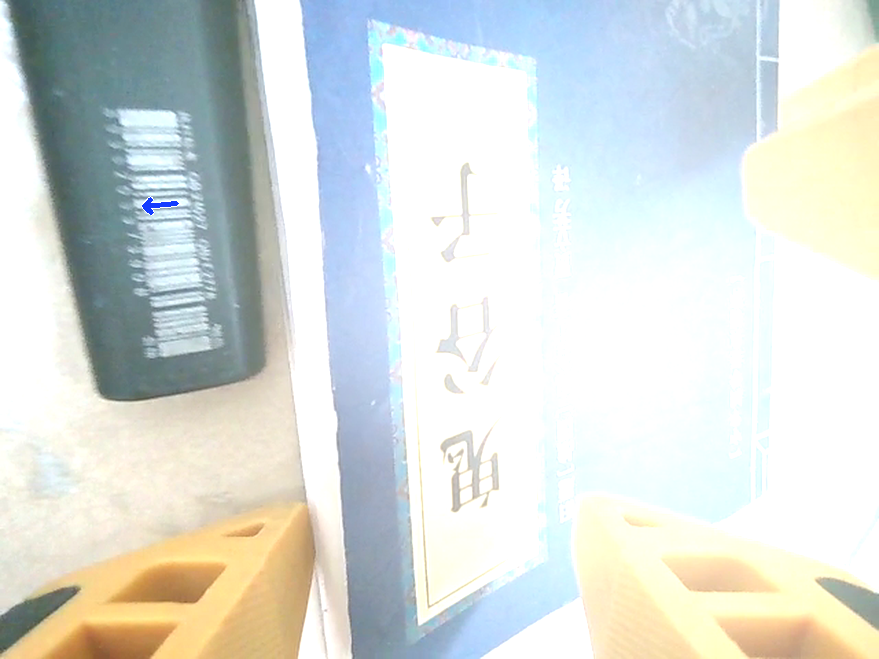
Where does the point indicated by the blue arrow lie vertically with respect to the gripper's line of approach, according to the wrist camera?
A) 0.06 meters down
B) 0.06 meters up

B)

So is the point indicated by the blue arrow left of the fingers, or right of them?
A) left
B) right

A)

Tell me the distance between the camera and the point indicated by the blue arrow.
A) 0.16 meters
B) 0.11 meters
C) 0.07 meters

C)

